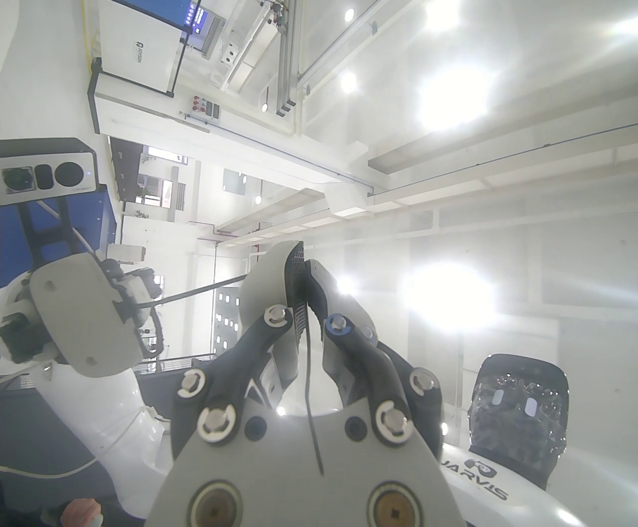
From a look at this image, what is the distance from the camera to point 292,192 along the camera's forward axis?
5.828 meters

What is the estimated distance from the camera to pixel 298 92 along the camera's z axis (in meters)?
4.359

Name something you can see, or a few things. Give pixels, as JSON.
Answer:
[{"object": "black strap", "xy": [199, 290]}, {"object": "thin black zip tie", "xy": [307, 379]}]

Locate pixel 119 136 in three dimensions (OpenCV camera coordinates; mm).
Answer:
(-3272, -2162, 3891)

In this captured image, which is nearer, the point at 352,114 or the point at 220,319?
the point at 352,114

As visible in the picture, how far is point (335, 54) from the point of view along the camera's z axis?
4.167 metres

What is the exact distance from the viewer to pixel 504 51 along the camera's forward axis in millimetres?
2679

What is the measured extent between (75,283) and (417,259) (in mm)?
5479

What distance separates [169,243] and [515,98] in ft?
24.087

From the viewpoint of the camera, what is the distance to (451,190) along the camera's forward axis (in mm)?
3961

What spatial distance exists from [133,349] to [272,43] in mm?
5898

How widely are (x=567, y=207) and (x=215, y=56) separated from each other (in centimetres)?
594.0

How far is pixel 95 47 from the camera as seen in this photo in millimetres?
2795

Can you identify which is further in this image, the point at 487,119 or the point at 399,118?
the point at 399,118

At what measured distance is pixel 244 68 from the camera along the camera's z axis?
4.624 meters

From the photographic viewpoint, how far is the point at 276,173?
4989mm

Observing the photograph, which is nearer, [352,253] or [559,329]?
[559,329]

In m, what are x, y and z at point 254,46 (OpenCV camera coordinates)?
(-1.044, -4.060, 4.256)
